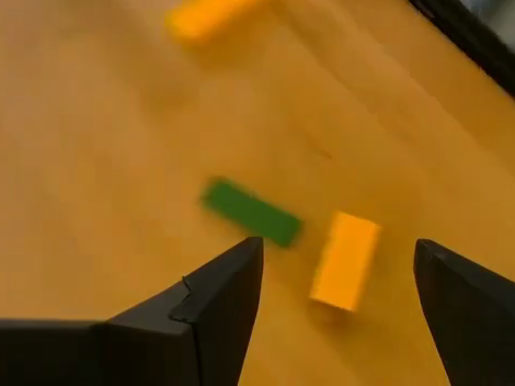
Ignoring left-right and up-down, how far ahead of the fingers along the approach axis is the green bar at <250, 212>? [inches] Something like 6.6 inches.
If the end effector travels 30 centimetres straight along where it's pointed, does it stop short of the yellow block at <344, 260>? no
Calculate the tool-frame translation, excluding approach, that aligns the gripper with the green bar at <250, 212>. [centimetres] The in-plane displacement from the gripper axis to the green bar at <250, 212> amounts to 5.7 centimetres to the left and 5.8 centimetres down.
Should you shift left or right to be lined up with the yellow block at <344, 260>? Right, I think.
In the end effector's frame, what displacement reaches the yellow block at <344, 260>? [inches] The gripper should go 0.6 inches to the right, 3.1 inches down and 5.0 inches forward.
